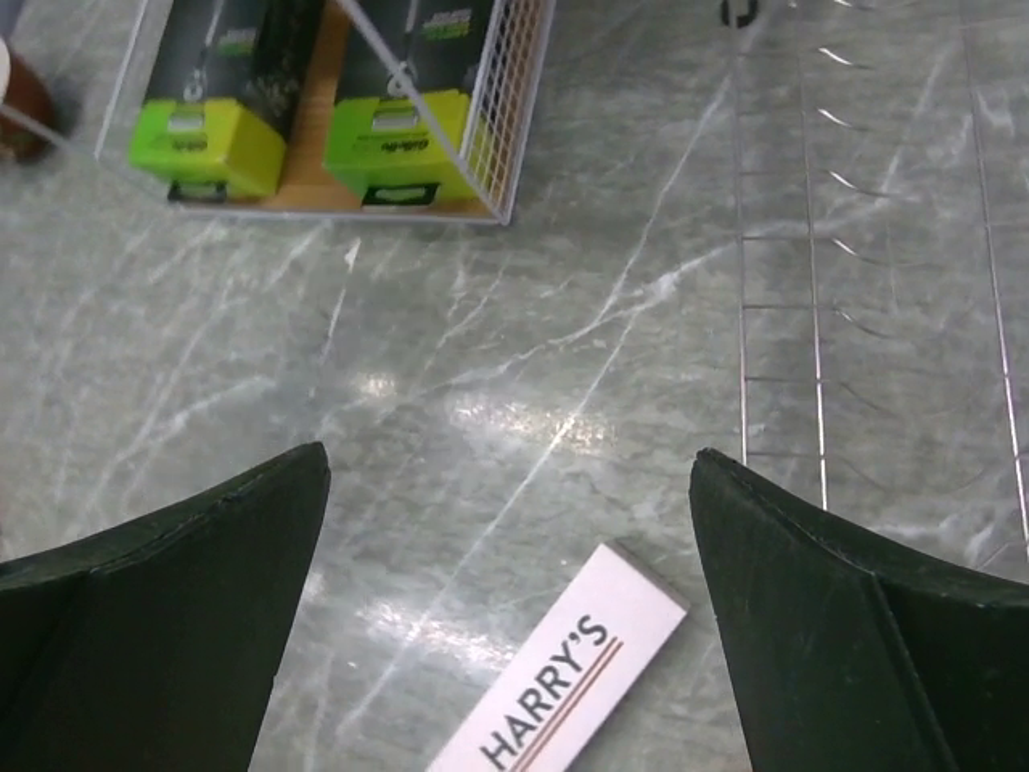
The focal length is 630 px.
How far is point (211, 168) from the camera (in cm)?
45.1
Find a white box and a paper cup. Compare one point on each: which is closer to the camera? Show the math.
White box: pixel (608, 623), depth ≈ 33.4 cm
Paper cup: pixel (34, 97), depth ≈ 57.8 cm
Comparison: 33.4 < 57.8
Answer: white box
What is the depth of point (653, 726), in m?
0.349
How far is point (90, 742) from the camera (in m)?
0.073
